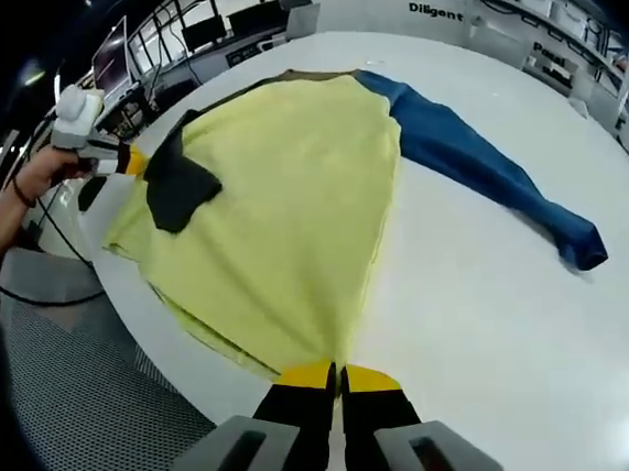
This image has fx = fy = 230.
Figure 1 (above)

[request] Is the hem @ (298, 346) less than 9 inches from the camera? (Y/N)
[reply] Y
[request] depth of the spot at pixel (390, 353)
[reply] 4.4 inches.
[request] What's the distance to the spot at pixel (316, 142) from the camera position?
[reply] I'd estimate 8.3 inches.
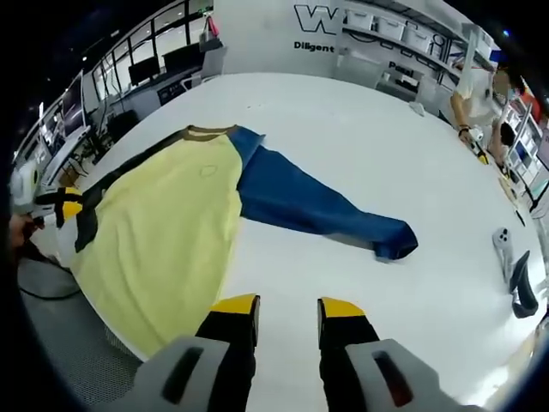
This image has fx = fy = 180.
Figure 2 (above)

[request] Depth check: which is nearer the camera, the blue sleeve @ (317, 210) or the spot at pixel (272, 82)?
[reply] That's the blue sleeve @ (317, 210).
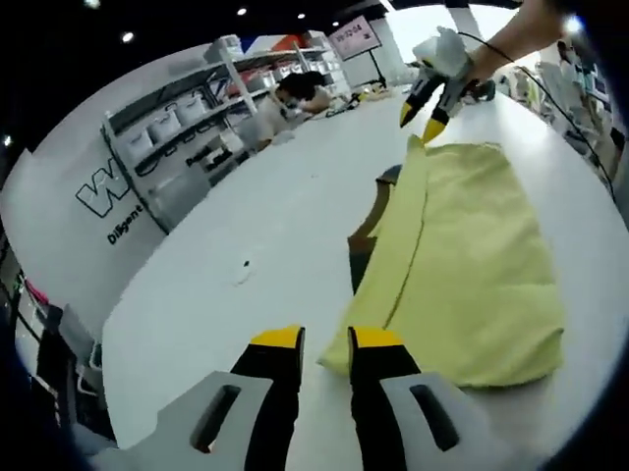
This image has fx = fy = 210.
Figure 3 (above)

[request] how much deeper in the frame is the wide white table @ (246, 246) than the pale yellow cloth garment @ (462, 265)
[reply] Looks like 6.9 inches.
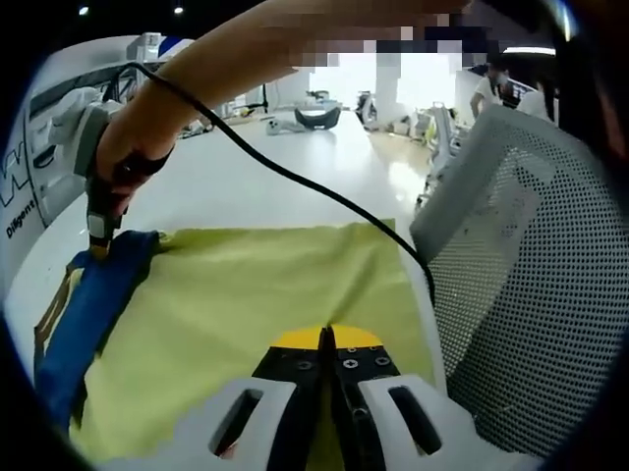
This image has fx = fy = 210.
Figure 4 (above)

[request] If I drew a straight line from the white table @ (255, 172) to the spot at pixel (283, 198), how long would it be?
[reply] ~4.7 inches
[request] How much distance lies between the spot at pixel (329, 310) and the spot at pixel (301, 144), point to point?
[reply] Roughly 18.5 inches in a straight line.
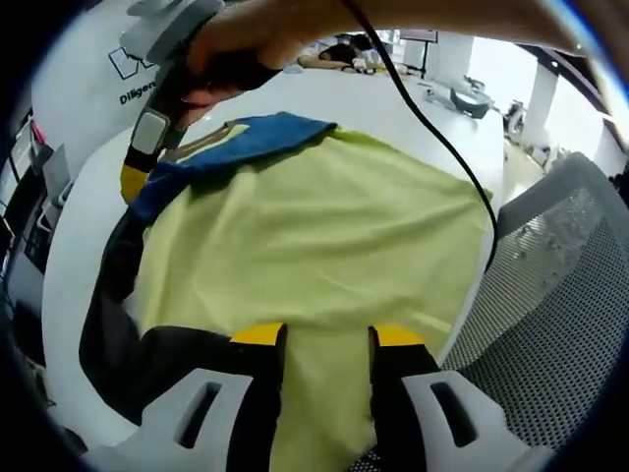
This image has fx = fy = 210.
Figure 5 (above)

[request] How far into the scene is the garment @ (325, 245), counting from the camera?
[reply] About 6.3 inches from the camera.
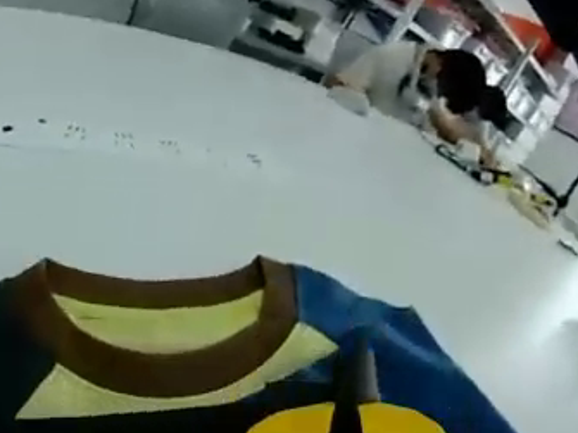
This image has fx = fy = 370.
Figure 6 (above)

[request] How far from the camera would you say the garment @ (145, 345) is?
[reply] Depth: 5.4 inches.
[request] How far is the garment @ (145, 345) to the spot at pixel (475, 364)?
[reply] Just about 8.5 inches.
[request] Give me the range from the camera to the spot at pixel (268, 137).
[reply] I'd estimate 16.7 inches.
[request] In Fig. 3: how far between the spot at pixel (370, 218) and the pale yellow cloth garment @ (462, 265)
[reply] That's roughly 4.9 inches.
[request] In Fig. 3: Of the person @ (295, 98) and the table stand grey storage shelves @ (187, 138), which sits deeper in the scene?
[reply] I'd go with the table stand grey storage shelves.
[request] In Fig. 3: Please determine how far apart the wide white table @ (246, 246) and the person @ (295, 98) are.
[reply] approx 53.8 inches
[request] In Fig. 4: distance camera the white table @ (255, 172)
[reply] It's roughly 13.1 inches from the lens.
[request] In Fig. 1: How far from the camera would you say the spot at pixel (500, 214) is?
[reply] That's 5.8 inches.
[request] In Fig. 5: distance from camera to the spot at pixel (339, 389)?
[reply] It's 3.8 inches away.
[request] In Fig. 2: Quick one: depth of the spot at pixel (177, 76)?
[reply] The camera is 55.7 inches from the spot at pixel (177, 76).
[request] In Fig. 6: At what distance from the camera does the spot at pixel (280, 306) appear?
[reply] It's 7.4 inches away.
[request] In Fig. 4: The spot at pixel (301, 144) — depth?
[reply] Around 19.6 inches.
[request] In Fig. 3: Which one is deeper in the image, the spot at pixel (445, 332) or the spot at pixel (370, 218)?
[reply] The farther one is the spot at pixel (370, 218).
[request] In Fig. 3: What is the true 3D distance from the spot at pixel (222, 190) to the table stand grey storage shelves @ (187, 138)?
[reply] About 81.1 inches, straight-line.
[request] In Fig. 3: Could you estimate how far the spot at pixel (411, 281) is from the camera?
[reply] Depth: 6.2 inches.
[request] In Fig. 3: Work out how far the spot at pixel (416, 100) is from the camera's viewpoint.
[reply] Estimated at 10.8 inches.
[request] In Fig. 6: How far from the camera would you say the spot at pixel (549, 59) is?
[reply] Estimated at 146.2 inches.
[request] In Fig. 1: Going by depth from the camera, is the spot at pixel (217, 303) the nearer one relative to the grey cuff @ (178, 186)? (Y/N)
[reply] Y
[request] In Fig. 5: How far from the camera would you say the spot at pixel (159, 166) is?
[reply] It's about 8.0 inches away.
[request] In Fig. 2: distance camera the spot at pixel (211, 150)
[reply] 12.0 inches.
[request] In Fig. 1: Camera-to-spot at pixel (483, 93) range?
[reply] It's roughly 10.9 inches from the lens.
